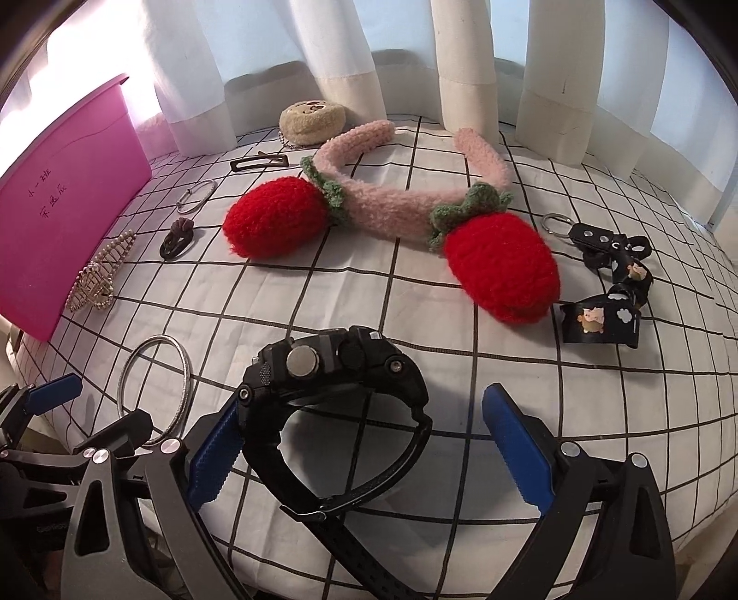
please estimate depth for the spot at pixel (314, 151)
=> 24.7 centimetres
What's the distance from my viewpoint to the spot at pixel (272, 198)?
=> 15.0 centimetres
depth of the spot at pixel (499, 488)
=> 9.6 centimetres
Looking at this photo, is the spot at pixel (299, 499) or the spot at pixel (482, 270) farther from where the picture was taken?
=> The spot at pixel (482, 270)
The spot at pixel (145, 233) is further than the spot at pixel (246, 469) by how much?
=> 11.4 centimetres
